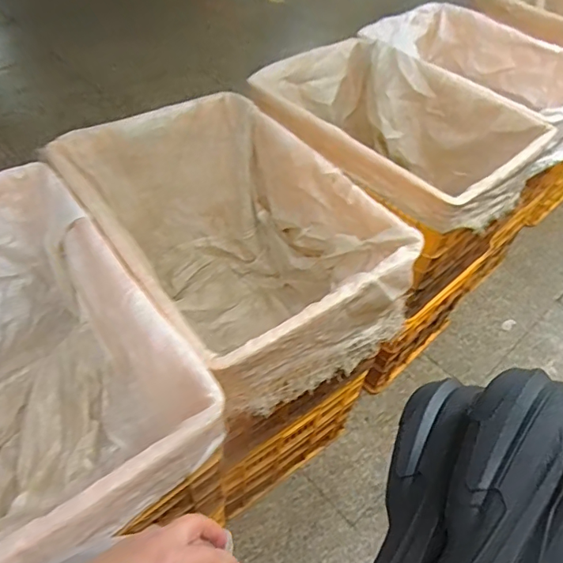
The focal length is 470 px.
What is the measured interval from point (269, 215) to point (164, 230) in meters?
0.310

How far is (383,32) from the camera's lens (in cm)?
154.3

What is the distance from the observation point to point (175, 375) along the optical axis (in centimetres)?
69.3

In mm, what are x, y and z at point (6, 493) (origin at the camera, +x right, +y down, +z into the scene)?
(-503, 389, 868)

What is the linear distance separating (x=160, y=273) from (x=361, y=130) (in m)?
0.824

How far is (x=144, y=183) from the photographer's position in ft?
4.025

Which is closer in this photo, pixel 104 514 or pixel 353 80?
pixel 104 514

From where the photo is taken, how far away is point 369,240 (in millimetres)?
917

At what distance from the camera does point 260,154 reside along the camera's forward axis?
1.116 metres

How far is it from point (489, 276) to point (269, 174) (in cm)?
126.1

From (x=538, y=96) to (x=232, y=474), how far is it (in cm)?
151.6

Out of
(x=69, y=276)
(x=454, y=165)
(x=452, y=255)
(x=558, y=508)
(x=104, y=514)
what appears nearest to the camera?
(x=558, y=508)

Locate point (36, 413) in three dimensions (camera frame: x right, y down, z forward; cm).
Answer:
(-51.4, 27.6, 99.5)

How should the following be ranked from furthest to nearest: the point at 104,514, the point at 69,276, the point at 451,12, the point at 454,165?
the point at 451,12, the point at 454,165, the point at 69,276, the point at 104,514

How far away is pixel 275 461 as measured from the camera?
120.2cm

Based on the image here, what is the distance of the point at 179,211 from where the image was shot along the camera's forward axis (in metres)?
1.294

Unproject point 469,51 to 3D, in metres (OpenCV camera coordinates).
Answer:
(0.660, -0.807, 1.665)

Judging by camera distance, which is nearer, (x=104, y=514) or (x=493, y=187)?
(x=104, y=514)

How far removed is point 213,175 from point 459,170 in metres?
0.724

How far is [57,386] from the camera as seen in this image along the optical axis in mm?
1013

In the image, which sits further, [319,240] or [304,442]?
[304,442]

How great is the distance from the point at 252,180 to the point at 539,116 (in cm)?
77.3

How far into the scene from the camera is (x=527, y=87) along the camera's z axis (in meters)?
1.582
